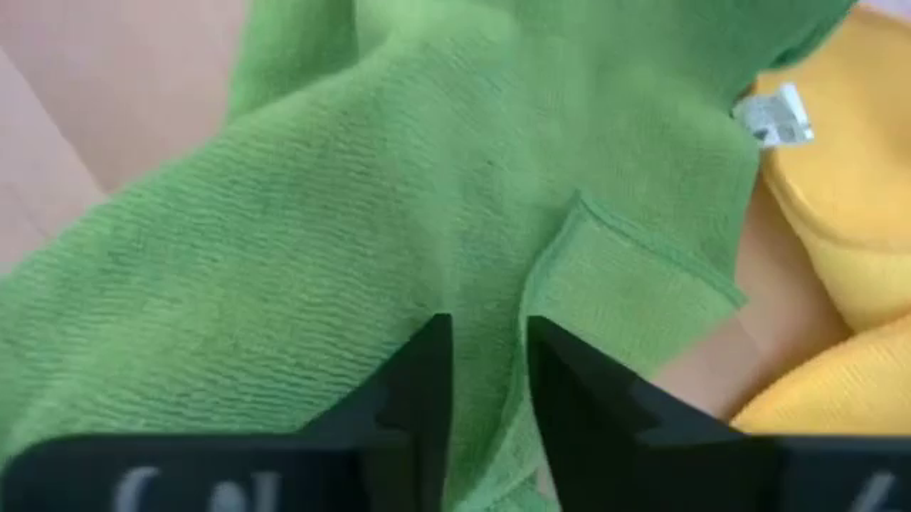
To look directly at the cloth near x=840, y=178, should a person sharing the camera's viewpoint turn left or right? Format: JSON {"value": "right"}
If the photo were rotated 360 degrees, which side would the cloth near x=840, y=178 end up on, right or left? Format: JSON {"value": "right"}
